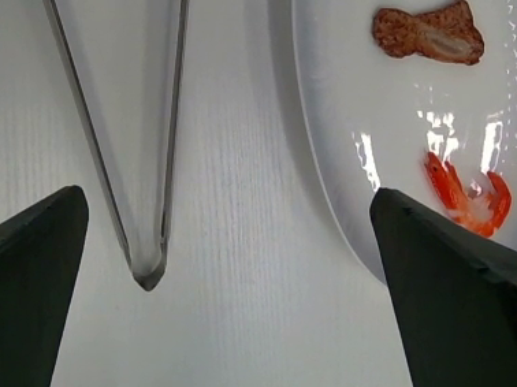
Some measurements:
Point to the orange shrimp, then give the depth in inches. (467, 197), 14.6 in
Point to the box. Box not visible.
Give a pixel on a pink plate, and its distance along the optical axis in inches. No pink plate in view.
